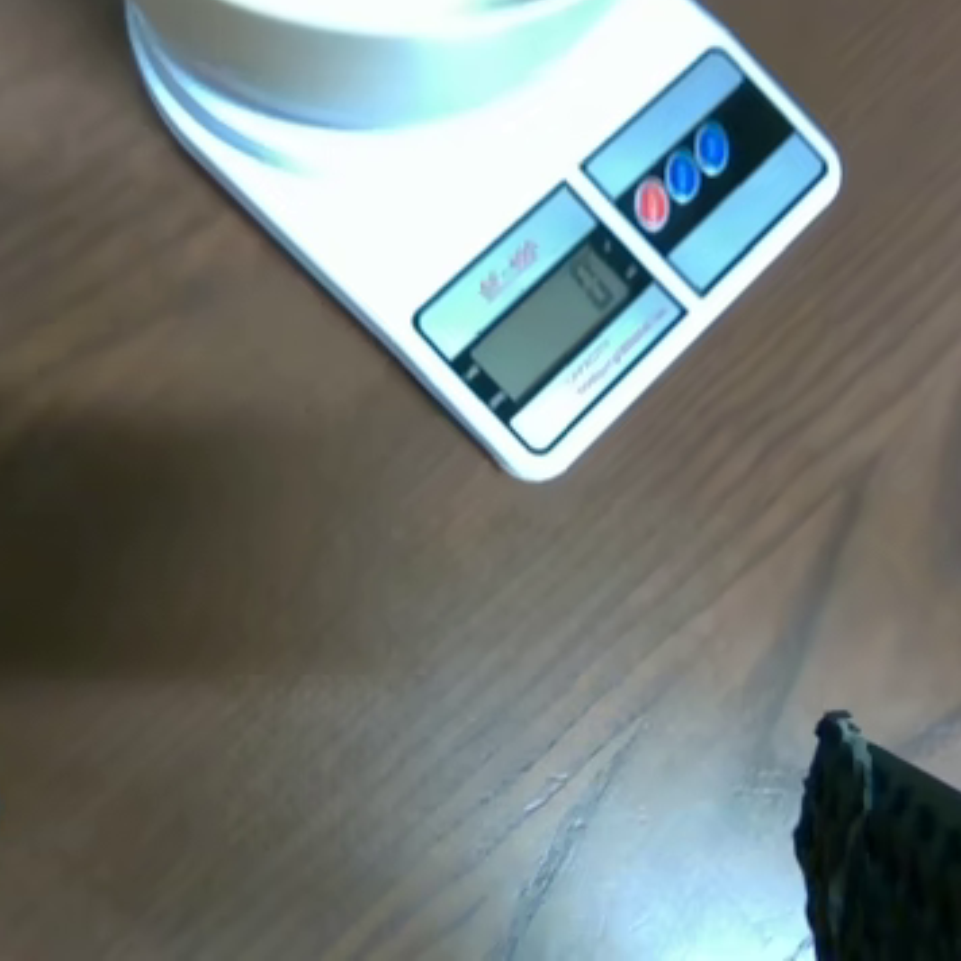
forward gripper travel left to the scale @ (541, 176)	8.1 inches.
jaw alignment to the scale @ (541, 176)	Right: 1.7 inches, up: 1.4 inches.
